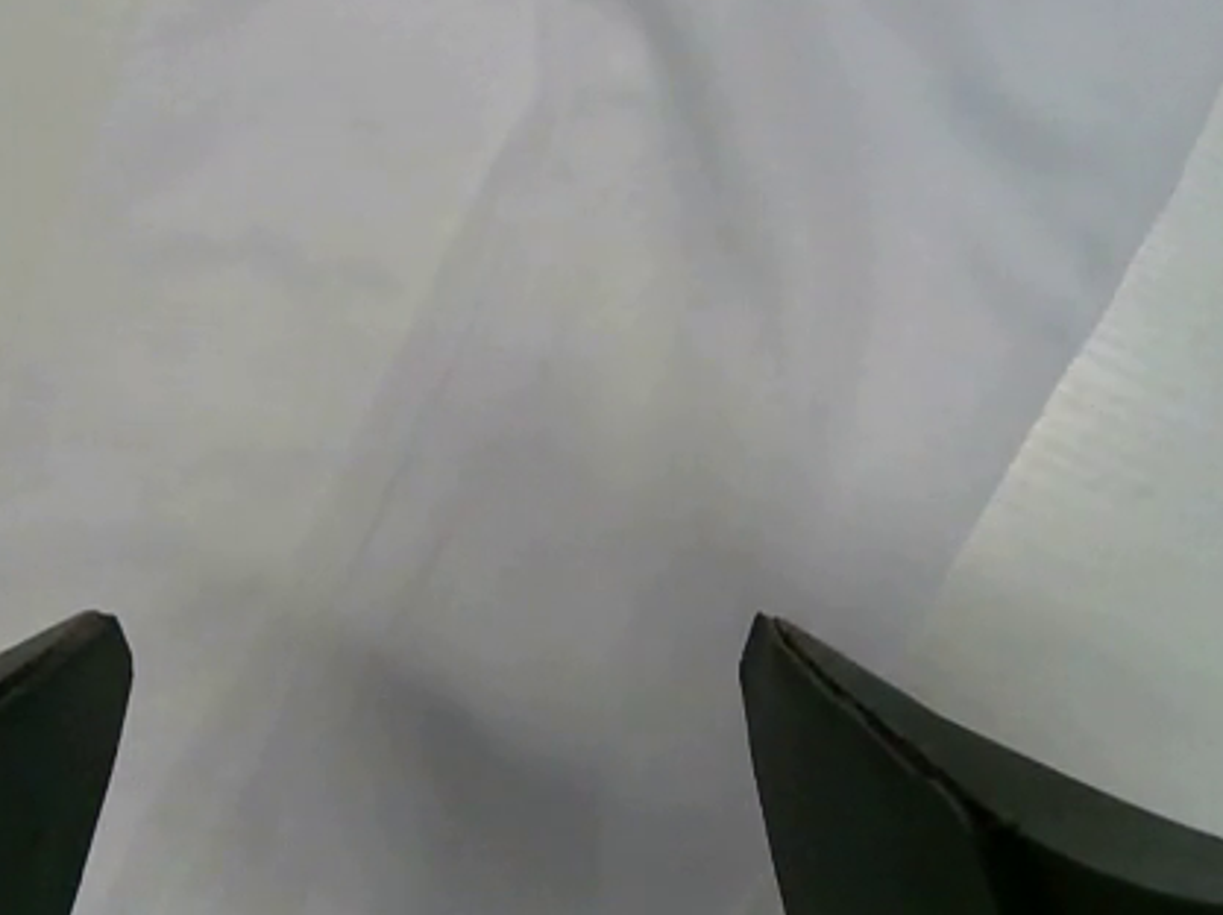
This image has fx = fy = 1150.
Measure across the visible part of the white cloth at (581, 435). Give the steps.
Actual size ≈ 20.0 cm
Edge pixels: (101, 165), (914, 623)
Size in the image = √((914 - 101)² + (623 - 165)²) = 933 px
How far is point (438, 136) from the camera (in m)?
0.239
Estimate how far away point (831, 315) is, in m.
0.225
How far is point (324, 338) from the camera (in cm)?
24.9
